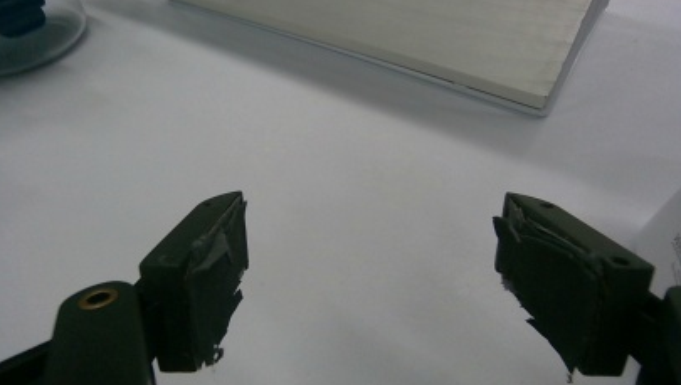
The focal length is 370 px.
nearer of the spot at pixel column 27, row 311 and the spot at pixel column 557, row 362: The spot at pixel column 557, row 362.
the spot at pixel column 313, row 333 depth (from camera): 167 millimeters.
range to the spot at pixel column 31, row 96: 303 millimeters.
the spot at pixel column 365, row 69 z-depth: 287 millimeters.
viewer distance to the spot at pixel column 665, row 113: 230 millimeters.
